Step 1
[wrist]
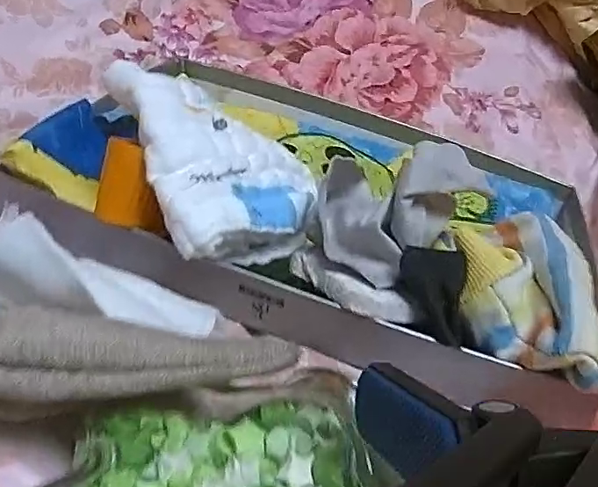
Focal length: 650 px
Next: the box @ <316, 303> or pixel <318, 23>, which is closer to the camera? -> the box @ <316, 303>
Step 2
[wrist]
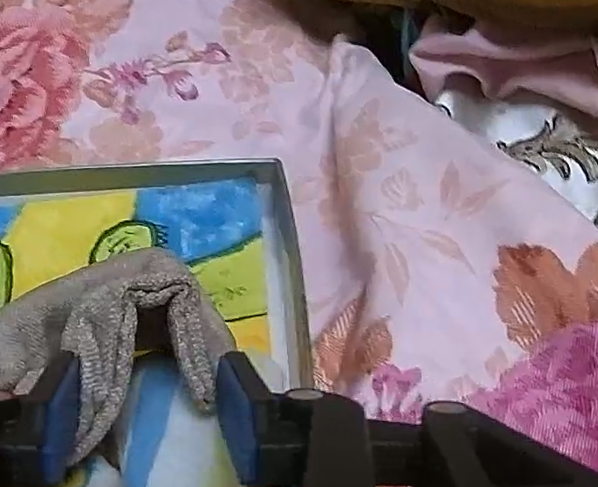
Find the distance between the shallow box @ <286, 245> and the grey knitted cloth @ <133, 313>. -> 15.8 cm
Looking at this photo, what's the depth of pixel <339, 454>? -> 8.4 cm
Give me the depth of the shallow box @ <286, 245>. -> 29.6 cm
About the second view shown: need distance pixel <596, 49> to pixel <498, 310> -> 14.9 cm
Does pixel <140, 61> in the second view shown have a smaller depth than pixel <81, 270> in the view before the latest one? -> nope
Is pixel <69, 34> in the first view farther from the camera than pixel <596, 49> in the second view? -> yep
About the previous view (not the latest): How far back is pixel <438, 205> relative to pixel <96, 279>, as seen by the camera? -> 6.4 cm
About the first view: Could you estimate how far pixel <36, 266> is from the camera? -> 24.7 cm
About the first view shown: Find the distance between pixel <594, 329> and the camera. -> 26.7 cm
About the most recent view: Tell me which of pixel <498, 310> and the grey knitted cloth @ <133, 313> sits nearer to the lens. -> the grey knitted cloth @ <133, 313>
